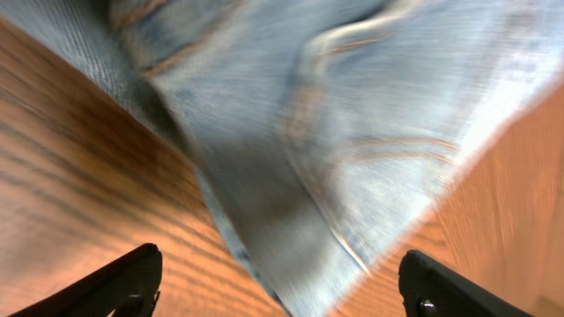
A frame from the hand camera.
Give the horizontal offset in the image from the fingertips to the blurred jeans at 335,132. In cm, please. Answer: Best guess: 3.1 centimeters to the right.
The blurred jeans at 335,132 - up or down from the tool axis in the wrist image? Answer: Head up to aim at the blurred jeans at 335,132.
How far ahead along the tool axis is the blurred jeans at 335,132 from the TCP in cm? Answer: Close to 8.6 centimeters.
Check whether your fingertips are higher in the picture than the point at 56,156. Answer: No.
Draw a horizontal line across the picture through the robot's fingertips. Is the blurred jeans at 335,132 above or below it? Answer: In the picture, the blurred jeans at 335,132 is above the robot's fingertips.
